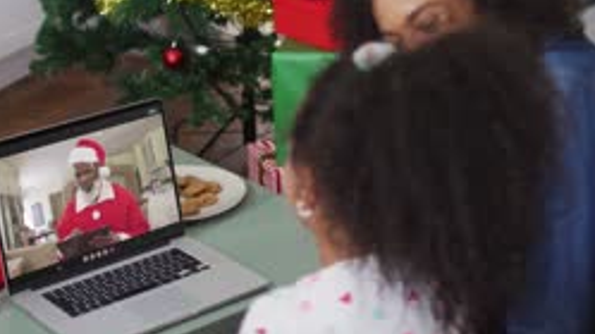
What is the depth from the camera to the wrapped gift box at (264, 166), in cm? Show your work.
Edge pixels: (267, 138), (273, 192)
Real size parallel to the image plane: about 11.3 cm
Size in pixels = sqrt((273 - 267)^2 + (192 - 138)^2) = 54 px
Focal length: about 1350 px
Distance from the camera = focal length * real size / size in pixels = 1350 * 11.3 / 54 = 282.5 cm
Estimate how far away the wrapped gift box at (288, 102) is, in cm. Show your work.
Edge pixels: (333, 52), (279, 164)
Real size parallel to the image plane: about 24.6 cm
Size in pixels = sqrt((333 - 279)^2 + (164 - 52)^2) = 124 px
Distance from the camera = focal length * real size / size in pixels = 1350 * 24.6 / 124 = 267.8 cm
